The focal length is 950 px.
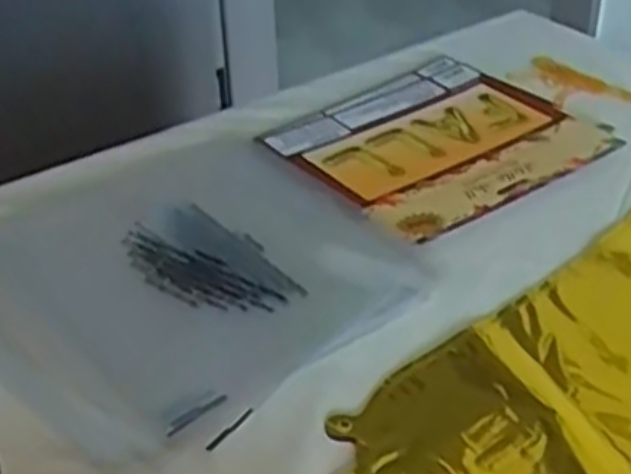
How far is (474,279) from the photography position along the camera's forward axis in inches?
20.74

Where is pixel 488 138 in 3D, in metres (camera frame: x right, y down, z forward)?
(0.121, -0.069, 0.663)

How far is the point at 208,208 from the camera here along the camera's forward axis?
59.6cm

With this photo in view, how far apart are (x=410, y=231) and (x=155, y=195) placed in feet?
0.528

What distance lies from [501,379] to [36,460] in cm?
22.5

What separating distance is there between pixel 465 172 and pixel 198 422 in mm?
276

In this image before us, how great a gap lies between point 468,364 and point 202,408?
0.136m

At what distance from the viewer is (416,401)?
464 mm

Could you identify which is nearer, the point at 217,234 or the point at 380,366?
the point at 380,366

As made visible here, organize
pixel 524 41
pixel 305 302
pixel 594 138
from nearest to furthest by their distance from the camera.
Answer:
pixel 305 302 < pixel 594 138 < pixel 524 41

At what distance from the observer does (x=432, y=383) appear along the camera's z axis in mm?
471

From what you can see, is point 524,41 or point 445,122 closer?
point 445,122

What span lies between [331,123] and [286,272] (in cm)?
18.8

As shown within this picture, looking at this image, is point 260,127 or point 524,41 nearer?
point 260,127

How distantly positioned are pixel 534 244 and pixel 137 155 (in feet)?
0.899

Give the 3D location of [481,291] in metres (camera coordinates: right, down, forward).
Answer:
(0.092, 0.030, 0.521)

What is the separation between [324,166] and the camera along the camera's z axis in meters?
0.633

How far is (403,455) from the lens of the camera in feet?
1.401

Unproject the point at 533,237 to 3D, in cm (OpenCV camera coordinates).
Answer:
(13.0, 0.0, 56.4)

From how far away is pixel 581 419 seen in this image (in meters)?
0.447

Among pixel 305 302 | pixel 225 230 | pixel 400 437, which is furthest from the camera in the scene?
pixel 225 230

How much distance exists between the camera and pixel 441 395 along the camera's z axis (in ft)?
1.523

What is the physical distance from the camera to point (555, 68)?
0.764 meters
